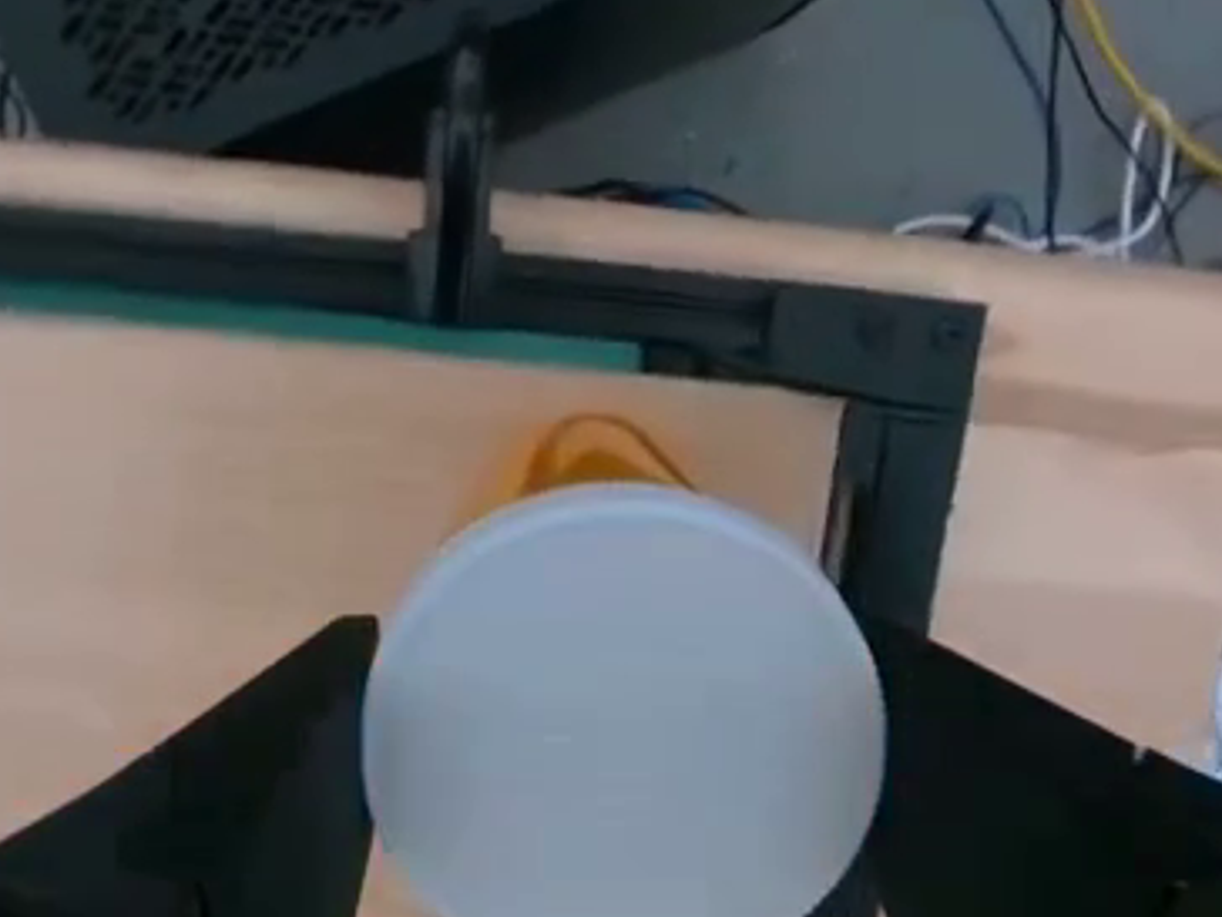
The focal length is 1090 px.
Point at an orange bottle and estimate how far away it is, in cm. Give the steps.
Position in the image: (616, 723)
Endpoints: (415, 577), (832, 890)
Size in the image = √((832 − 415)² + (890 − 577)²) = 521 px
True size ≈ 4.5 cm
Distance from the camera = focal length × true size / size in the image = 1090 × 4.5 / 521 = 9.4 cm
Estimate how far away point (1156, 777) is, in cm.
7.0
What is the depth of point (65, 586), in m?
0.168
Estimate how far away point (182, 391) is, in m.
0.164
